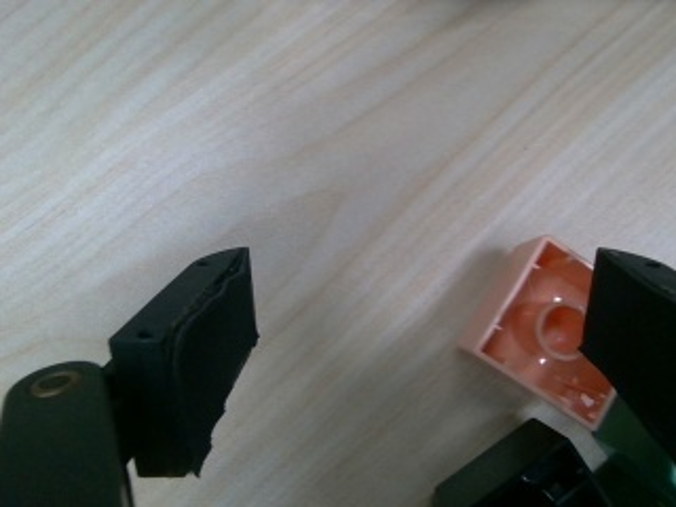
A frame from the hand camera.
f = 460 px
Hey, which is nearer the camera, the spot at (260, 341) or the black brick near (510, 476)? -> The black brick near (510, 476)
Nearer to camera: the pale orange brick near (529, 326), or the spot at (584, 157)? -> The pale orange brick near (529, 326)
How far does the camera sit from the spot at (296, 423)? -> 12.1 cm
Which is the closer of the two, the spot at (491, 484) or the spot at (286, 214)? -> The spot at (491, 484)
